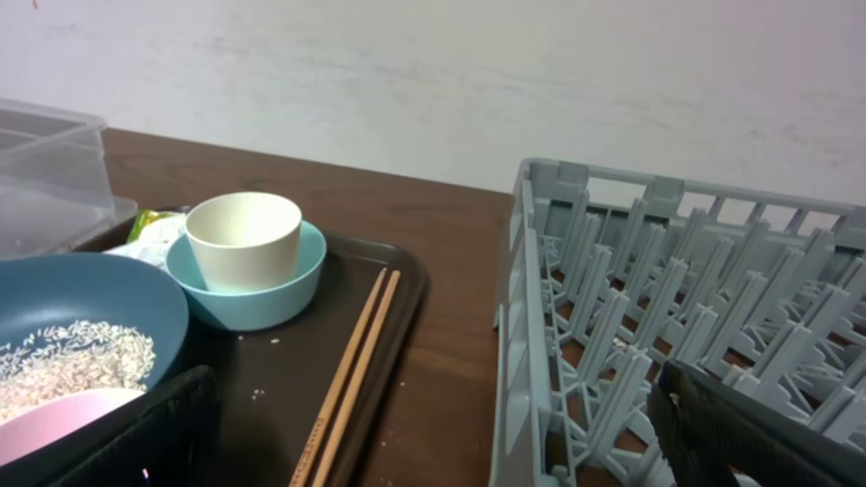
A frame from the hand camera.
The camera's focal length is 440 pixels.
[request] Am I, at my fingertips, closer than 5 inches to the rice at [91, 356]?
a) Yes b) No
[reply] b
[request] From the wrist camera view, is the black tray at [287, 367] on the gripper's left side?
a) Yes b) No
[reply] a
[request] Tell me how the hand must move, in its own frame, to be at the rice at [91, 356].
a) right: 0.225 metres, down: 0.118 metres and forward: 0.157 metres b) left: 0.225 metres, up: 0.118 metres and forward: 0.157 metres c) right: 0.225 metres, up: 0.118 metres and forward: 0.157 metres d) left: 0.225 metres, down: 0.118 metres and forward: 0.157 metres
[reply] d
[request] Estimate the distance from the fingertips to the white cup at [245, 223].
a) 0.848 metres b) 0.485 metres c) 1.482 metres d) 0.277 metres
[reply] d
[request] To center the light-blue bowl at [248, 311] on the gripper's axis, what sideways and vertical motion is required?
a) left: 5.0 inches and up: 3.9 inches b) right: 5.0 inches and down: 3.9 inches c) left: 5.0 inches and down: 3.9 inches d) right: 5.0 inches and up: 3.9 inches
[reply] c
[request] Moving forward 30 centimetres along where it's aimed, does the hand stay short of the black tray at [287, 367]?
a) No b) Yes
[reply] a
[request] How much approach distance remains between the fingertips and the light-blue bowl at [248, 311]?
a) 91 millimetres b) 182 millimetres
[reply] b
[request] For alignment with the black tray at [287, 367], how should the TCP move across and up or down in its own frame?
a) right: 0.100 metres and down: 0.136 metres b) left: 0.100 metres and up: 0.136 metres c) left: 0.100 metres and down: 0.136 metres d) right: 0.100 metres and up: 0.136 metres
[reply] c
